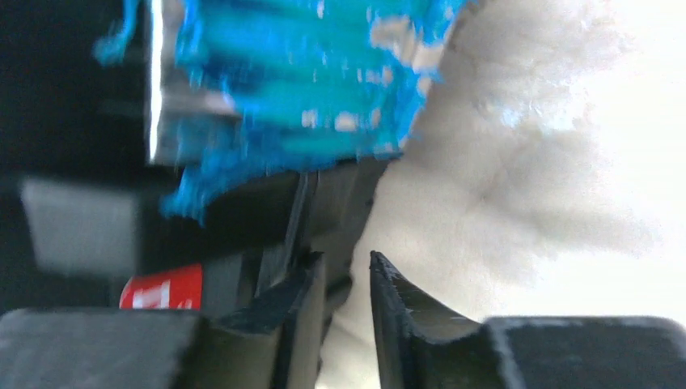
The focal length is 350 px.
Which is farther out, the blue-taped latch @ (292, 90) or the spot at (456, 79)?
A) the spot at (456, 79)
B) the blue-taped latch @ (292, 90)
A)
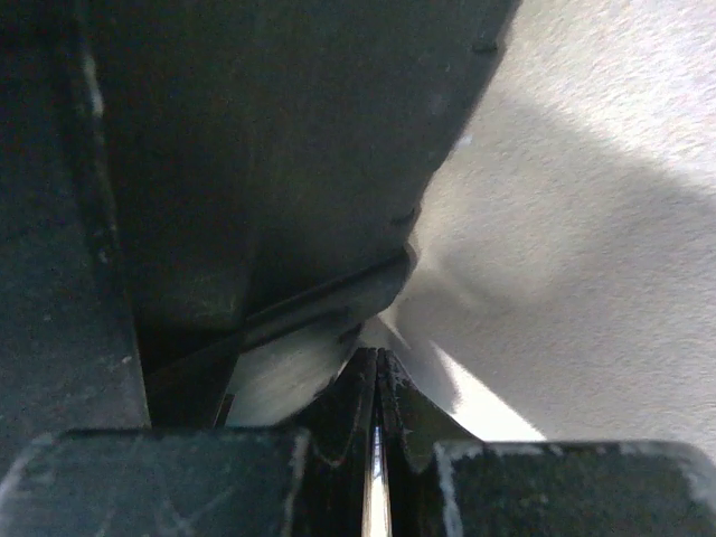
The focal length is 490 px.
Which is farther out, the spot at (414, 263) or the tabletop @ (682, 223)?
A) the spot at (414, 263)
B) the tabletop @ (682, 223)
A)
